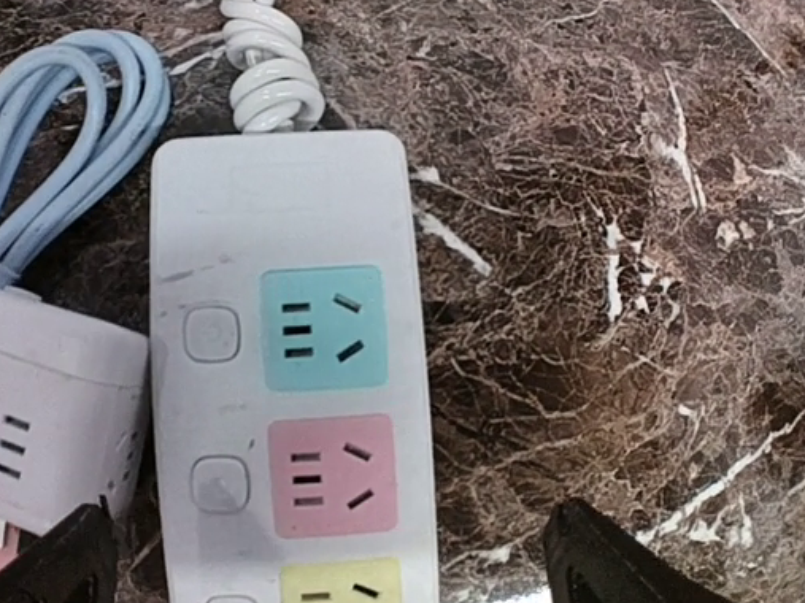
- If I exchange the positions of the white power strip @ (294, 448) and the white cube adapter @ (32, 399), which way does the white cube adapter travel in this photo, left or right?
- right
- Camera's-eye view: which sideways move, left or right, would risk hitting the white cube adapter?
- left
